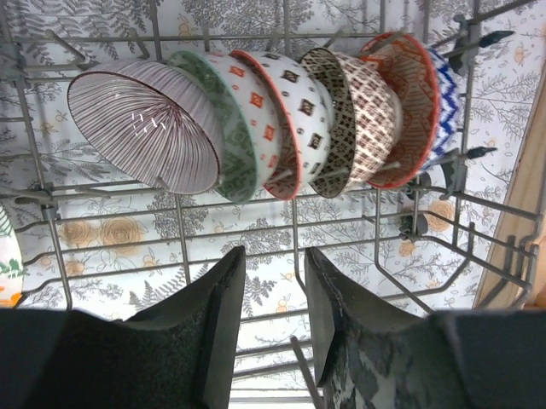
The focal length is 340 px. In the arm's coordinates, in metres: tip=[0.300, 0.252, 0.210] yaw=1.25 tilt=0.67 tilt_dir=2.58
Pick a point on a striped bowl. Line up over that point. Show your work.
Striped bowl: at (141, 112)
Going straight down, the gripper lands at: (250, 203)
Gap right in the picture ~ -0.082 m
Gap up in the picture ~ 0.068 m
Picture right, in the arm's axes = (cos(yaw), sin(yaw)) = (cos(1.25), sin(1.25)) = (0.315, 0.949)
Picture up, in the arm's axes = (-sin(yaw), cos(yaw)) = (-0.949, 0.315)
Move = gap right * picture right + gap up * picture up = -0.082 * (0.315, 0.949) + 0.068 * (-0.949, 0.315) = (-0.090, -0.056) m
Goal = tip + move = (0.300, 0.252) + (-0.090, -0.056) = (0.210, 0.196) m
Length of the move = sqrt((-0.090)**2 + (-0.056)**2) = 0.106 m
Lined up already (within 0.02 m)? 0.106 >= 0.02, so no
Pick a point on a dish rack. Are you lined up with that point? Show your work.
Dish rack: at (44, 193)
Going straight down, the gripper lands at: (250, 203)
Gap right in the picture ~ -0.167 m
Gap up in the picture ~ 0.004 m
Picture right, in the arm's axes = (cos(yaw), sin(yaw)) = (cos(1.25), sin(1.25)) = (0.315, 0.949)
Picture up, in the arm's axes = (-sin(yaw), cos(yaw)) = (-0.949, 0.315)
Move = gap right * picture right + gap up * picture up = -0.167 * (0.315, 0.949) + 0.004 * (-0.949, 0.315) = (-0.056, -0.157) m
Goal = tip + move = (0.300, 0.252) + (-0.056, -0.157) = (0.244, 0.095) m
Length of the move = sqrt((-0.056)**2 + (-0.157)**2) = 0.167 m
Lined up (within 0.02 m)? 0.167 >= 0.02, so no
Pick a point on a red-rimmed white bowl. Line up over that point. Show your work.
Red-rimmed white bowl: at (404, 64)
Going straight down, the gripper lands at: (250, 203)
Gap right in the picture ~ 0.133 m
Gap up in the picture ~ 0.105 m
Picture right, in the arm's axes = (cos(yaw), sin(yaw)) = (cos(1.25), sin(1.25)) = (0.315, 0.949)
Picture up, in the arm's axes = (-sin(yaw), cos(yaw)) = (-0.949, 0.315)
Move = gap right * picture right + gap up * picture up = 0.133 * (0.315, 0.949) + 0.105 * (-0.949, 0.315) = (-0.058, 0.159) m
Goal = tip + move = (0.300, 0.252) + (-0.058, 0.159) = (0.242, 0.411) m
Length of the move = sqrt((-0.058)**2 + 0.159**2) = 0.169 m
Lined up already (within 0.02 m)? 0.169 >= 0.02, so no
